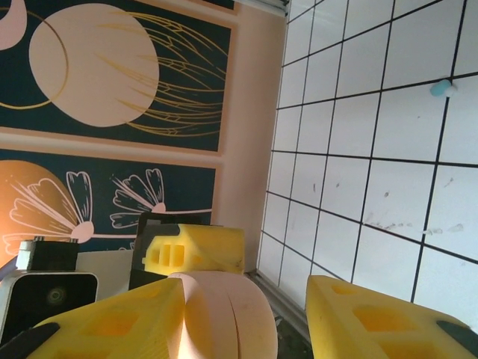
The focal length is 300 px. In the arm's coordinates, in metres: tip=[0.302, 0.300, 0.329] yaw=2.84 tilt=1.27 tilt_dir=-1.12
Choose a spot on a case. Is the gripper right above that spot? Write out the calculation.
Case: at (216, 299)
Spot straight below the gripper: (245, 291)
Offset right in the picture ≈ -0.003 m
Offset up in the picture ≈ -0.002 m
Picture right, in the arm's axes = (cos(yaw), sin(yaw)) = (cos(2.84), sin(2.84)) = (-0.955, 0.297)
Picture up, in the arm's axes = (-sin(yaw), cos(yaw)) = (-0.297, -0.955)
Move = offset right · picture right + offset up · picture up = -0.003 · (-0.955, 0.297) + (-0.002) · (-0.297, -0.955) = (0.003, 0.001) m
New position = tip + move = (0.302, 0.300) + (0.003, 0.001) = (0.305, 0.301) m
Length of the move = √(0.003² + 0.001²) = 0.003 m
Lined up (within 0.02 m)? 0.003 < 0.02, so yes
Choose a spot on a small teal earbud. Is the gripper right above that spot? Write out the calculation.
Small teal earbud: at (443, 87)
Spot straight below the gripper: (245, 291)
Offset right in the picture ≈ -0.082 m (measured parallel to the ground, though from here the point appears right of the landing spot)
Offset up in the picture ≈ 0.208 m
Picture right, in the arm's axes = (cos(yaw), sin(yaw)) = (cos(2.84), sin(2.84)) = (-0.955, 0.297)
Picture up, in the arm's axes = (-sin(yaw), cos(yaw)) = (-0.297, -0.955)
Move = offset right · picture right + offset up · picture up = -0.082 · (-0.955, 0.297) + 0.208 · (-0.297, -0.955) = (0.017, -0.223) m
New position = tip + move = (0.302, 0.300) + (0.017, -0.223) = (0.319, 0.077) m
Length of the move = √(0.017² + (-0.223)²) = 0.224 m
Lined up (within 0.02 m)? 0.224 ≥ 0.02, so no
